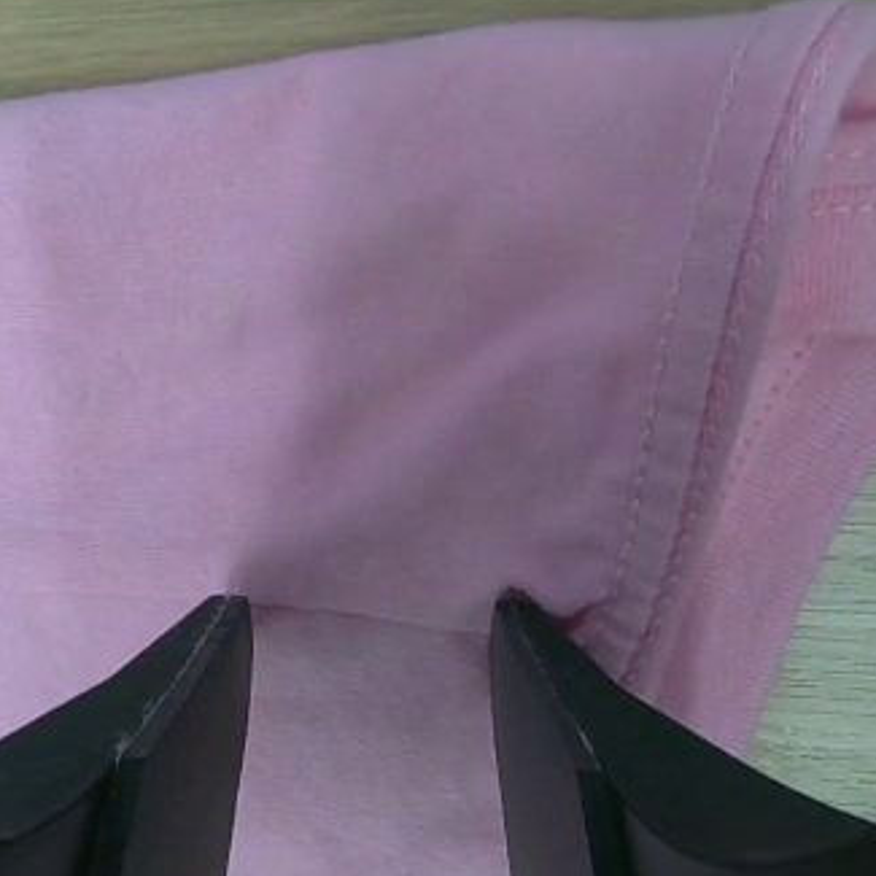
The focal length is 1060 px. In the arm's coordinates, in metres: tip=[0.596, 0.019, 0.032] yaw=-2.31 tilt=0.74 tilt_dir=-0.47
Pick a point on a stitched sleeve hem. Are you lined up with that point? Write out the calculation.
Stitched sleeve hem: at (704, 362)
Going straight down, the gripper lands at: (375, 612)
Error right in the image ≈ 0.044 m
Error up in the image ≈ 0.038 m
Image right, in the arm's axes = (cos(yaw), sin(yaw)) = (cos(-2.31), sin(-2.31)) = (-0.674, -0.739)
Image up, in the arm's axes = (-sin(yaw), cos(yaw)) = (0.739, -0.674)
Move = error right × image right + error up × image up = 0.044 × (-0.674, -0.739) + 0.038 × (0.739, -0.674) = (-0.002, -0.058) m
Goal = tip + move = (0.596, 0.019) + (-0.002, -0.058) = (0.594, -0.039) m
Length of the move = √((-0.002)² + (-0.058)²) = 0.058 m
Lined up (within 0.02 m)? 0.058 ≥ 0.02, so no
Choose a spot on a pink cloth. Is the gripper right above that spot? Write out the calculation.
Pink cloth: at (195, 311)
Going straight down, the gripper lands at: (375, 612)
Error right in the image ≈ -0.026 m
Error up in the image ≈ 0.043 m
Image right, in the arm's axes = (cos(yaw), sin(yaw)) = (cos(-2.31), sin(-2.31)) = (-0.674, -0.739)
Image up, in the arm's axes = (-sin(yaw), cos(yaw)) = (0.739, -0.674)
Move = error right × image right + error up × image up = -0.026 × (-0.674, -0.739) + 0.043 × (0.739, -0.674) = (0.049, -0.010) m
Goal = tip + move = (0.596, 0.019) + (0.049, -0.010) = (0.645, 0.009) m
Length of the move = √(0.049² + (-0.010)²) = 0.050 m
Lined up (within 0.02 m)? 0.050 ≥ 0.02, so no
